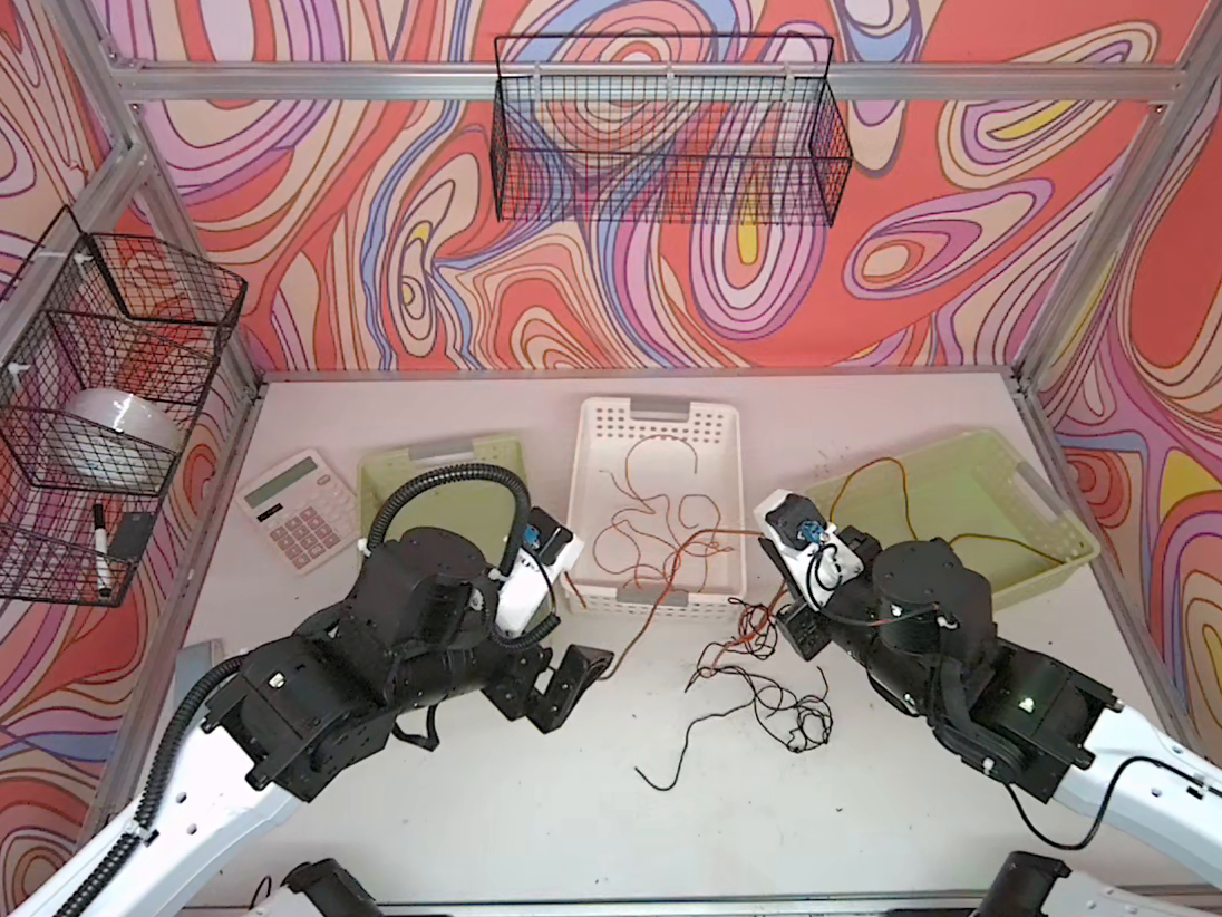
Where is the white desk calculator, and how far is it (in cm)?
(302, 504), 105.1 cm
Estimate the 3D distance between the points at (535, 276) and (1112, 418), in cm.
80.8
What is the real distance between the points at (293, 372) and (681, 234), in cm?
63.3
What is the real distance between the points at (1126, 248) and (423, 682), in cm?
105.4
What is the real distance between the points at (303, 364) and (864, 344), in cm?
86.5
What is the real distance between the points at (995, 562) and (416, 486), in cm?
83.6
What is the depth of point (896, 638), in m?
0.55
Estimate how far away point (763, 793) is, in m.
0.85
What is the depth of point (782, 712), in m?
0.89
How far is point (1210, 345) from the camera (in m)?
0.91
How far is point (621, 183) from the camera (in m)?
1.05
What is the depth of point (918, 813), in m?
0.83
